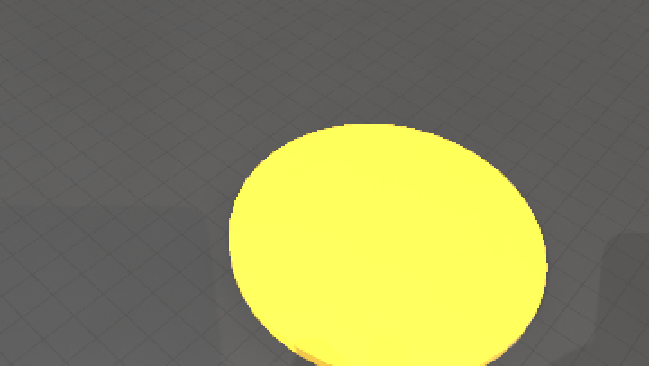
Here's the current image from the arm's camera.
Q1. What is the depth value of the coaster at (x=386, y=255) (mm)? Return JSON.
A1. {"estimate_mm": 228}

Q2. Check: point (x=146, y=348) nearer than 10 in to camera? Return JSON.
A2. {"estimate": true}

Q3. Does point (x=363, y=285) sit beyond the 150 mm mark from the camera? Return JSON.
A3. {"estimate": true}

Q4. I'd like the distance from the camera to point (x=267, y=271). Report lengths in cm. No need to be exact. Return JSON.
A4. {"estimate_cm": 22}

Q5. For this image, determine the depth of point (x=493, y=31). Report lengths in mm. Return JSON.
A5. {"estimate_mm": 322}

